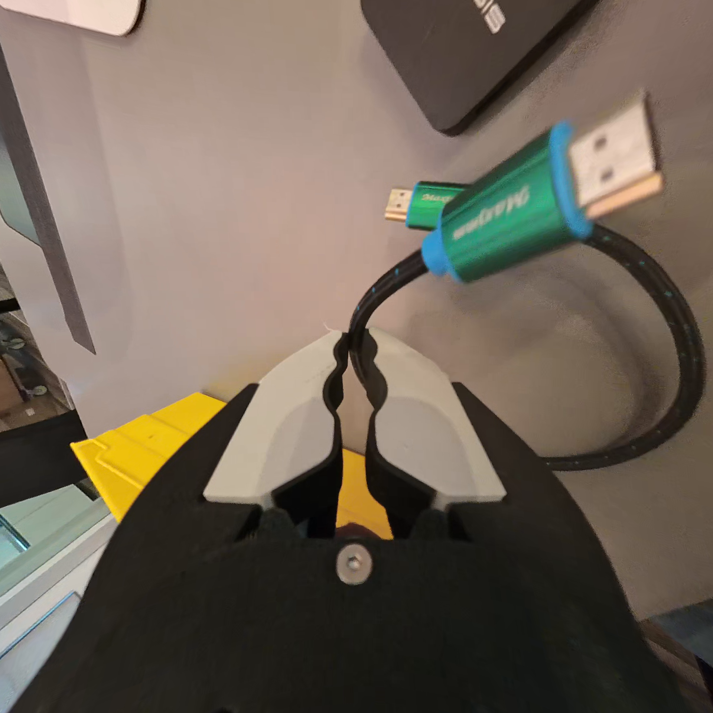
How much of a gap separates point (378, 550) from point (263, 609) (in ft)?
0.063

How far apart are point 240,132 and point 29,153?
257 millimetres

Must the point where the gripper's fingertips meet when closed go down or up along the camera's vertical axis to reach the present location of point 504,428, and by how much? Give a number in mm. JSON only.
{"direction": "down", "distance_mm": 29}

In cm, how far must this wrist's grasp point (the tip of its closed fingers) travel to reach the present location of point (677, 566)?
21.3

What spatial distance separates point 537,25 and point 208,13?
0.156m

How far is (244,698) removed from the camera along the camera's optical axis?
0.037m

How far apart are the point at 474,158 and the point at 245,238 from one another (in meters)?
0.144

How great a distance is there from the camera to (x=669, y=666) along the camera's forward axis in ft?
3.519

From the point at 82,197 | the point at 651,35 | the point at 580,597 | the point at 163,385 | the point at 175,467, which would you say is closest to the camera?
the point at 580,597

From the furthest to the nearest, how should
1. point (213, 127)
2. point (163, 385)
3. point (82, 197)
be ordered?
point (163, 385) → point (82, 197) → point (213, 127)

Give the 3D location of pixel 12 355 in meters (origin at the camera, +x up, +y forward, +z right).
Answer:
(0.005, 2.812, -3.235)

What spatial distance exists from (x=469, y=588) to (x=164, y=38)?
27.1 centimetres

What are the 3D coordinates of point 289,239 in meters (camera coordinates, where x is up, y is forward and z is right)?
(0.072, 0.184, -0.041)

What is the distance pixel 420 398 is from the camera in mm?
88

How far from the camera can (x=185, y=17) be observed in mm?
154

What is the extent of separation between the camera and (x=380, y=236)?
15.8 centimetres

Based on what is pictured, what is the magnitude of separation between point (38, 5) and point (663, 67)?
0.336 meters

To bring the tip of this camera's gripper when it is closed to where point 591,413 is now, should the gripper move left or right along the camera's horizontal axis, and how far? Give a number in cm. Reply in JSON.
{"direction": "right", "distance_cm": 11.6}

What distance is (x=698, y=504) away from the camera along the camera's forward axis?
5.62 inches

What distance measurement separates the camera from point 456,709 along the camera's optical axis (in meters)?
0.036

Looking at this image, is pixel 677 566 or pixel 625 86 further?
pixel 677 566

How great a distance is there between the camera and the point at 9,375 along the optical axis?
2667 mm

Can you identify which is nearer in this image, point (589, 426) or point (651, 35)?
point (651, 35)

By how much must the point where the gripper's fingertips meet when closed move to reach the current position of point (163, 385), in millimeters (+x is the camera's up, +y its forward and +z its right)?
(-44, 206, -225)

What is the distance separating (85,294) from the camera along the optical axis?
34.0cm

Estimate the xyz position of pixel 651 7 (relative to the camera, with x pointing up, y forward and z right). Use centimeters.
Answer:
(10.5, 9.0, 8.9)

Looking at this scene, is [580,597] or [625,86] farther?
[625,86]
